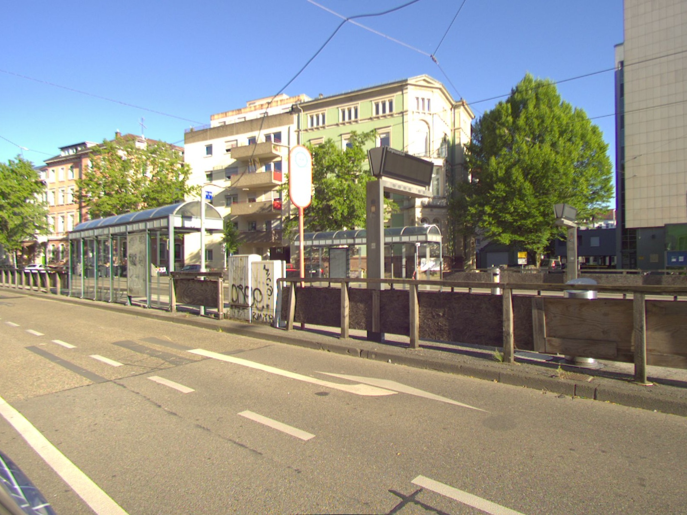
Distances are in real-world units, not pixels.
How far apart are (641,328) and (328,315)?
15.2 feet

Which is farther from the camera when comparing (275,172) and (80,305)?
(275,172)

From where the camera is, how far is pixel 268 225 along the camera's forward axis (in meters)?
42.8

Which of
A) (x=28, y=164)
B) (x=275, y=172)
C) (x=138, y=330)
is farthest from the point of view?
(x=28, y=164)

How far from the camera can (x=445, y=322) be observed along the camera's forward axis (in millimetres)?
6115

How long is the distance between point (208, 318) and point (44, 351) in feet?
10.9

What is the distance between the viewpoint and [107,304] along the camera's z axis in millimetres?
14350

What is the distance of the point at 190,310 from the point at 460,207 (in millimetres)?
25483

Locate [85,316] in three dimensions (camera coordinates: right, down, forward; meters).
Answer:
(-7.14, 1.60, 11.92)

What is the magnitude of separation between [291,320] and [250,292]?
4.59 ft

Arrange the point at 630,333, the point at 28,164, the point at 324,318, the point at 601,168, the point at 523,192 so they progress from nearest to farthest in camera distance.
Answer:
the point at 630,333, the point at 324,318, the point at 523,192, the point at 601,168, the point at 28,164

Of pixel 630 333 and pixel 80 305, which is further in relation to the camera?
pixel 80 305

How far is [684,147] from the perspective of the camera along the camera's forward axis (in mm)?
31218

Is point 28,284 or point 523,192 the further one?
point 523,192

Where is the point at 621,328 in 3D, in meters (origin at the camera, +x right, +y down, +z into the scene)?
(3.07, 0.77, 4.70)

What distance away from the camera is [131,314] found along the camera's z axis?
1187 cm

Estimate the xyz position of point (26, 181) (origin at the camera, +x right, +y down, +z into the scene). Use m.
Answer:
(-41.96, -9.77, 56.93)

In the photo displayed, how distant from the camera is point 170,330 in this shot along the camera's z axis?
30.7 feet

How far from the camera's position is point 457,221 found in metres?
32.9

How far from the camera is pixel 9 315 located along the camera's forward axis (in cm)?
1271

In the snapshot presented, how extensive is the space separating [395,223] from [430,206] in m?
3.22

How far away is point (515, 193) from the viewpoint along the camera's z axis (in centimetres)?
3127

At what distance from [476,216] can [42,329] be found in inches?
1031
